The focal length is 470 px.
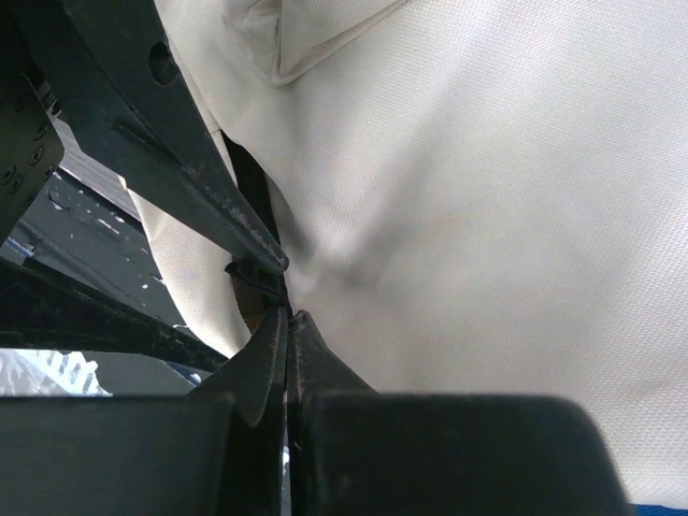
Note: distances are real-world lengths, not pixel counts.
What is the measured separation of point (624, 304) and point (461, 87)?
7.7 centimetres

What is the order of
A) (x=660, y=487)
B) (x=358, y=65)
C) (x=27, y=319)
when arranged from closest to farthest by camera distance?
(x=27, y=319), (x=660, y=487), (x=358, y=65)

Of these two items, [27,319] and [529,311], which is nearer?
[27,319]

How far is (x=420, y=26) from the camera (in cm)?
14.2

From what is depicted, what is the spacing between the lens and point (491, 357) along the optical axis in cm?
14.9

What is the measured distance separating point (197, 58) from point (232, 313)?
0.10m

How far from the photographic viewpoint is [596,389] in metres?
0.13

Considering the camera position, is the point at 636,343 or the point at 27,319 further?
the point at 636,343

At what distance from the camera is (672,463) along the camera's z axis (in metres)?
0.12

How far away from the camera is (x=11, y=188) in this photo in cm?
11.5

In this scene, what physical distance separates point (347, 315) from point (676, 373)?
0.10 metres

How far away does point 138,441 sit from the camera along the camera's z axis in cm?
3.1

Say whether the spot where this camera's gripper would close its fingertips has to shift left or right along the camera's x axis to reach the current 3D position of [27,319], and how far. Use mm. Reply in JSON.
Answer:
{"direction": "left", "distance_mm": 44}

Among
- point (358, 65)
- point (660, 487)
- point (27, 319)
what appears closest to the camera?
point (27, 319)

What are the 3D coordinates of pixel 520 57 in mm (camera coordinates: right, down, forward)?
(49, -57, 137)

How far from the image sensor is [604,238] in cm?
14.0

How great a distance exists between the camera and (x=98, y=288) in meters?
0.27

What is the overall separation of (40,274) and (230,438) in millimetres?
73

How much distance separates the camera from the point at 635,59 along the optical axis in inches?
5.00

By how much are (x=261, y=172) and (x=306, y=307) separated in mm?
56

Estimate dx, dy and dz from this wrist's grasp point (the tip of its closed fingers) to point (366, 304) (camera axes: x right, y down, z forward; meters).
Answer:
(0.026, -0.003, 0.024)

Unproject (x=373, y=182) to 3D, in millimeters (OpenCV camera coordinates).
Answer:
(10, -26, 162)

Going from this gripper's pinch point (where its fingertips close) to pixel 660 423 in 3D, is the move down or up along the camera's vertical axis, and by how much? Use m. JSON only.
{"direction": "down", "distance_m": 0.022}

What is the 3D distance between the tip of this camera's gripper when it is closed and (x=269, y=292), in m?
0.02

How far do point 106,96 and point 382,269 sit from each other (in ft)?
0.35

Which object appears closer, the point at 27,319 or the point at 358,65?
the point at 27,319

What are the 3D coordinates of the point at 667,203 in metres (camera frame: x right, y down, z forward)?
(0.085, -0.014, 0.133)
